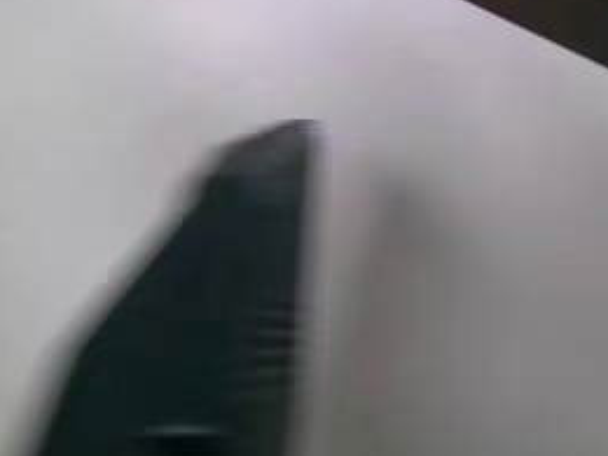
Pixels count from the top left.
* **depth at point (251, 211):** 3.2 in
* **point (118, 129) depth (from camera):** 5.7 in
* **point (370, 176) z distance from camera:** 5.4 in
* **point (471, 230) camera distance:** 5.1 in
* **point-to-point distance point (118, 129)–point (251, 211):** 2.7 in
